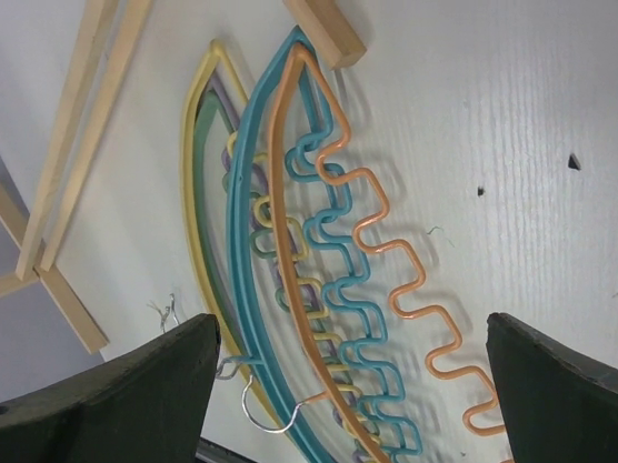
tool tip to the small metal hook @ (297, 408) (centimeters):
25.1
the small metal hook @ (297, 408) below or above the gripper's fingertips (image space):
below
